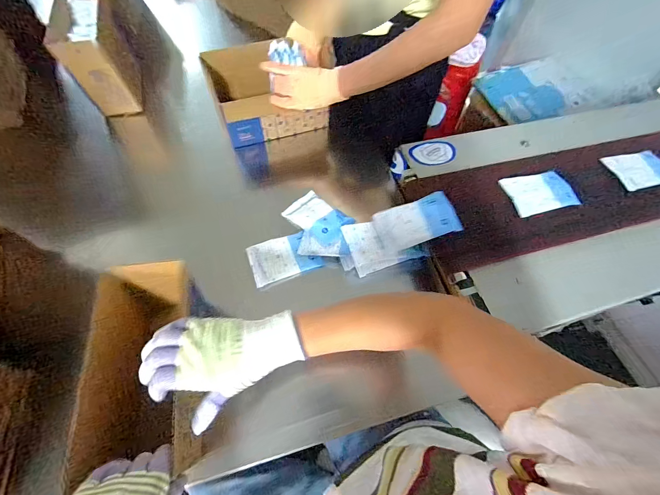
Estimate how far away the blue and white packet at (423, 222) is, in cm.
54.6
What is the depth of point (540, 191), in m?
0.581
